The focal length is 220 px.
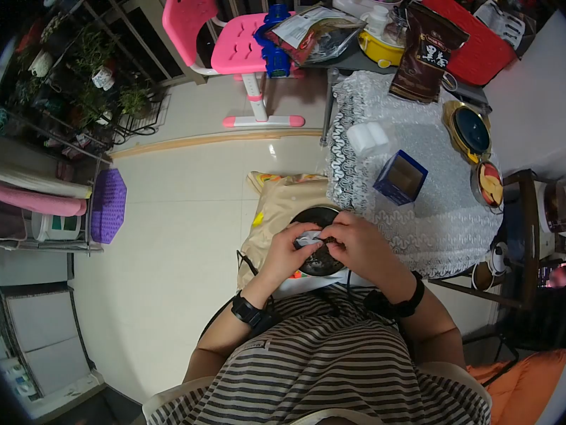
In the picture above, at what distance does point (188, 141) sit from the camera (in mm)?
1032

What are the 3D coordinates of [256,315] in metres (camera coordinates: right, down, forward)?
(-0.049, 0.181, 0.353)

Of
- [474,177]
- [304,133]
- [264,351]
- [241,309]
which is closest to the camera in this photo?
[264,351]

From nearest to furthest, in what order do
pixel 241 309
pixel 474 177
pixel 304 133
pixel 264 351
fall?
pixel 264 351 → pixel 241 309 → pixel 474 177 → pixel 304 133

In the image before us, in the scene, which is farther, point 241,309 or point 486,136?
point 486,136

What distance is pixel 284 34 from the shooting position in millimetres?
513

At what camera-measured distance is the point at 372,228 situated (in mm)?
293

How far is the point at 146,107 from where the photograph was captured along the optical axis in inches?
37.05

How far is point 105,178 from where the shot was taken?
1109 millimetres

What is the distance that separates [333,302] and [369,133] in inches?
14.26

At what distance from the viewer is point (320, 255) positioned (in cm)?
46.9

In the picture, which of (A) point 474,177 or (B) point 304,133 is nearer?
(A) point 474,177

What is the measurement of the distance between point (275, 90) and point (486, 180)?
1045 millimetres

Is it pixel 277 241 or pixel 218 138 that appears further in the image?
pixel 218 138

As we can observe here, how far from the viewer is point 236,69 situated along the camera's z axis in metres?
0.600

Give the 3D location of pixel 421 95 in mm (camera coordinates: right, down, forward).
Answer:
(355, -307, 420)

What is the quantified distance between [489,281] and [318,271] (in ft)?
2.456

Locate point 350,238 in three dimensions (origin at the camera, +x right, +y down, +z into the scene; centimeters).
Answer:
(9.5, 3.7, 29.7)

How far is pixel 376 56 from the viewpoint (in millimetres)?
480

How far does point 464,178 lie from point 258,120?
0.868m

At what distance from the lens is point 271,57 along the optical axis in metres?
0.538

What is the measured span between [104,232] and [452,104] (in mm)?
1872

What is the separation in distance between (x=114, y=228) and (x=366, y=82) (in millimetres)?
1512
